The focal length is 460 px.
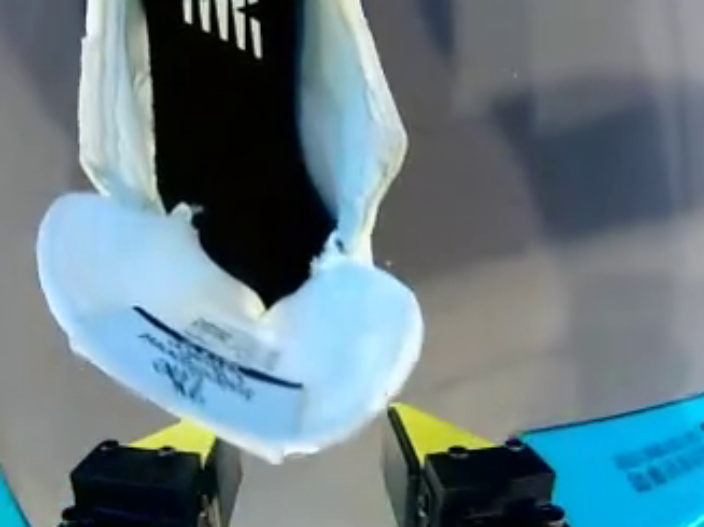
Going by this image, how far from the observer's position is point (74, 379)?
9.28 inches

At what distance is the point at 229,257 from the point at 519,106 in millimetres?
168

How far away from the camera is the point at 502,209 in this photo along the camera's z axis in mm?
246

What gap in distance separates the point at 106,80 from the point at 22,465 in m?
0.318

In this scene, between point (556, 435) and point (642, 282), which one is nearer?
point (642, 282)

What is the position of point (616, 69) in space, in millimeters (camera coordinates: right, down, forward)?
(165, -114, 226)

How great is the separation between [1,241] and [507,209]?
283 mm

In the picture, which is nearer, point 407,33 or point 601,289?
point 407,33

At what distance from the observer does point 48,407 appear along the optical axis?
0.240 meters

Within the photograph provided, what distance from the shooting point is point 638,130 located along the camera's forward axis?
0.245 m

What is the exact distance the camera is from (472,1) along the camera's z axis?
195 millimetres

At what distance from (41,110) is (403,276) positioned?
0.209 m

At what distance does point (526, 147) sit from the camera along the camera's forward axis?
0.234 m

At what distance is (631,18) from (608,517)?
33.1 cm

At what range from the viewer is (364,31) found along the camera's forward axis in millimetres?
107

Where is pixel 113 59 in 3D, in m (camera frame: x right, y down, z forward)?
(-0.066, -0.057, 0.105)

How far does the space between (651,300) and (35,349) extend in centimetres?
43.9

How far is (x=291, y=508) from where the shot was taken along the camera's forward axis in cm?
31.7

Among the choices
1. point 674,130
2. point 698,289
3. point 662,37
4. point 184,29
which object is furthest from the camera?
point 698,289

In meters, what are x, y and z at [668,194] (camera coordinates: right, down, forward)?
(0.233, -0.045, 0.272)

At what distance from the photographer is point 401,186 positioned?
22.8 centimetres

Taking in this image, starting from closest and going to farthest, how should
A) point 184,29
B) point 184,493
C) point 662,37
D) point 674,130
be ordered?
point 184,493, point 184,29, point 662,37, point 674,130

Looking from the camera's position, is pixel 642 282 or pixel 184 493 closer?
pixel 184 493
